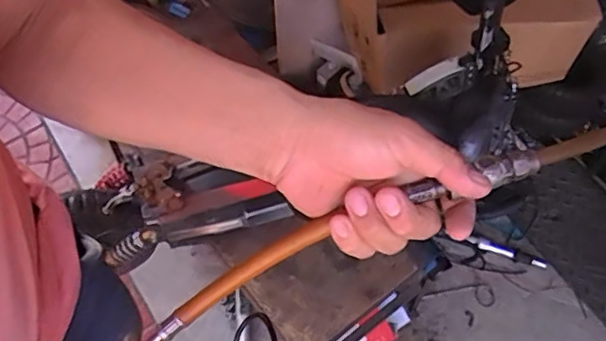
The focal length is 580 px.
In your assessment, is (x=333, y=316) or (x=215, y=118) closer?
(x=215, y=118)

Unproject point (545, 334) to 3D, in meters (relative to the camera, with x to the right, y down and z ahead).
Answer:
(0.606, 0.411, 1.398)

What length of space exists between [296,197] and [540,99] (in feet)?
4.667

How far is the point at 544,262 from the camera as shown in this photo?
1.497 metres

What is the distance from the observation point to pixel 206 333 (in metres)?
1.388

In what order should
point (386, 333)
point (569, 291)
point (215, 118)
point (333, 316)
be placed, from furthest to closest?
point (569, 291)
point (386, 333)
point (333, 316)
point (215, 118)

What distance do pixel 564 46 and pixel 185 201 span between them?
3.191 ft

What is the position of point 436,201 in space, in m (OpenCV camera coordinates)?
(0.094, 0.022, 0.401)

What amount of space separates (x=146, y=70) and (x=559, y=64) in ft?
4.234

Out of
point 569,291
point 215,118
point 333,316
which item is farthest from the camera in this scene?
point 569,291

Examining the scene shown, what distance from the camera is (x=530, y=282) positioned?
1471mm

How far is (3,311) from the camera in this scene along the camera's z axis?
1.207ft

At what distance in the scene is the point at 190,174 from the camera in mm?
1062

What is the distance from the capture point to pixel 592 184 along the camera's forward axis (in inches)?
61.02

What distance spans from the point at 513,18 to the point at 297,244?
3.827 ft

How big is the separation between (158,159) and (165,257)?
442 millimetres

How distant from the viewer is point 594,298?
1446mm

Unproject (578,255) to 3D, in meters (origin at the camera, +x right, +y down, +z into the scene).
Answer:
(0.738, 0.229, 1.498)

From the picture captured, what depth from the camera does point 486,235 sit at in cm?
152.3

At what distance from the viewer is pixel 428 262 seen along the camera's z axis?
3.504 ft

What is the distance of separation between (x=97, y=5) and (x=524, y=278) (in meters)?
1.343

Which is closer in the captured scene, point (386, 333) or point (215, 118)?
point (215, 118)

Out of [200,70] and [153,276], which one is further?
[153,276]
